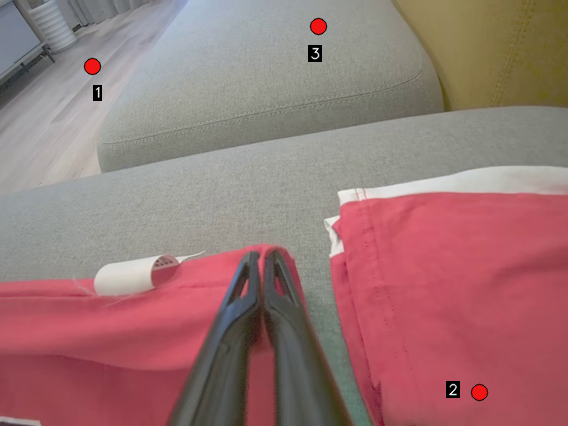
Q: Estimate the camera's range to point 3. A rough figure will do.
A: The depth is 0.5 metres.
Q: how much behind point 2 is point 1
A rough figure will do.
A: 1.9 metres.
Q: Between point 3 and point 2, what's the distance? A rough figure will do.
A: I'd say 0.5 metres.
